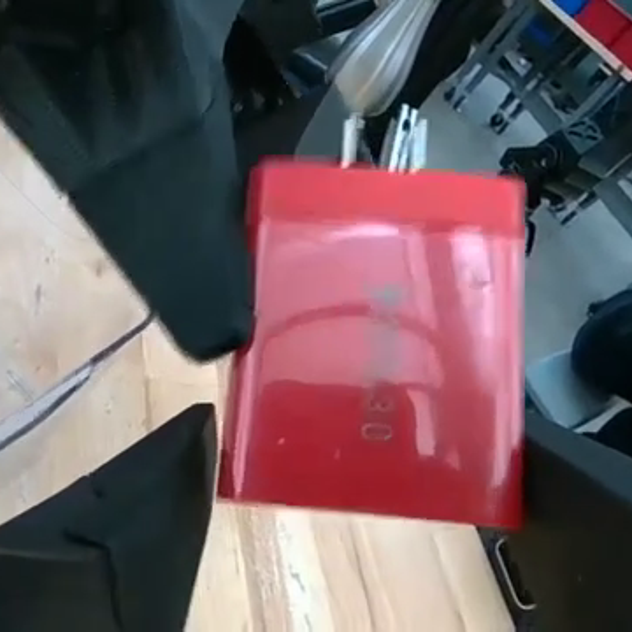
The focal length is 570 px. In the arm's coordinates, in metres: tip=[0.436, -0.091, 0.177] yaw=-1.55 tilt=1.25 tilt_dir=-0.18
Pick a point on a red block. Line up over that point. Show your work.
Red block: pixel (378, 343)
Spot straight below the gripper: (343, 420)
Error right in the picture ≈ -0.007 m, after correcting for the viewing angle (in raw pixels, the point is right of the landing spot)
Error up in the picture ≈ -0.002 m
Picture right, in the arm's axes = (cos(yaw), sin(yaw)) = (cos(-1.55), sin(-1.55)) = (0.021, -1.000)
Picture up, in the arm's axes = (-sin(yaw), cos(yaw)) = (1.000, 0.021)
Move = error right × picture right + error up × picture up = -0.007 × (0.021, -1.000) + (-0.002) × (1.000, 0.021) = (-0.002, 0.007) m
New position = tip + move = (0.436, -0.091) + (-0.002, 0.007) = (0.434, -0.084) m
Distance to move = √((-0.002)² + 0.007²) = 0.007 m
Lined up before the move (within 0.02 m)? 0.007 < 0.02, so yes
